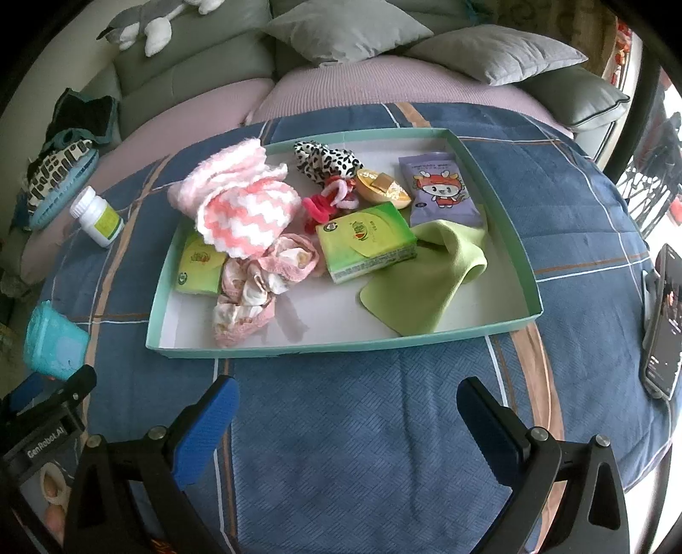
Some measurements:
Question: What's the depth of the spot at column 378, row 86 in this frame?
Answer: 15.4 in

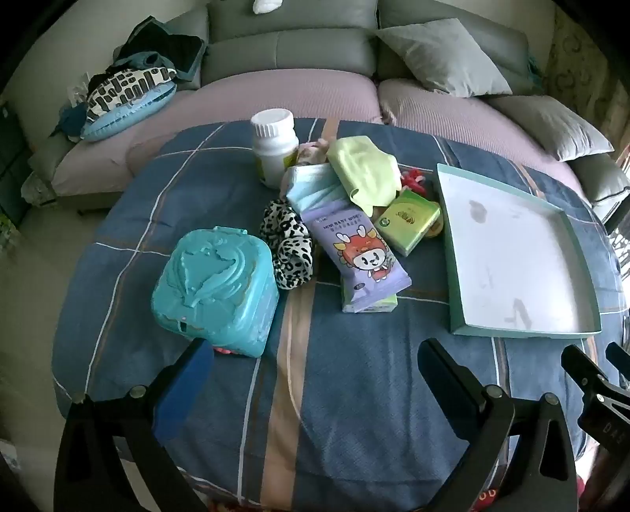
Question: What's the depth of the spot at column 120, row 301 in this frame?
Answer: 8.4 in

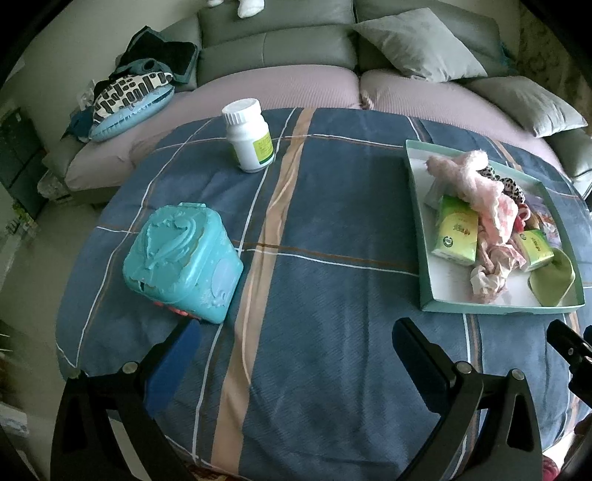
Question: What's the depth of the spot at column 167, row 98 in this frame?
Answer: 26.9 in

